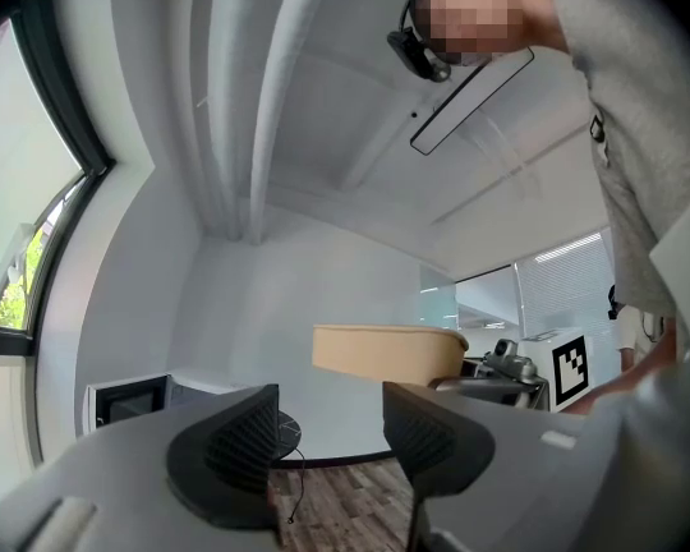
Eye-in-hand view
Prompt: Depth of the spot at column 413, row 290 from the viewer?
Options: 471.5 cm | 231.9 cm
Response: 231.9 cm

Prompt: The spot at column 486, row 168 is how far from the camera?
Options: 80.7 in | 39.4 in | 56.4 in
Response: 80.7 in

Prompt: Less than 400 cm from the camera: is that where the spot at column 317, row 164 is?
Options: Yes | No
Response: Yes

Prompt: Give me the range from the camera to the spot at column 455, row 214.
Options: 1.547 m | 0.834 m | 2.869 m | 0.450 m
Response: 2.869 m

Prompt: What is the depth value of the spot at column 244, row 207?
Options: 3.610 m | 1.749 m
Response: 1.749 m

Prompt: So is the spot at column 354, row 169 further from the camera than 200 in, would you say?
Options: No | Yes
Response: No

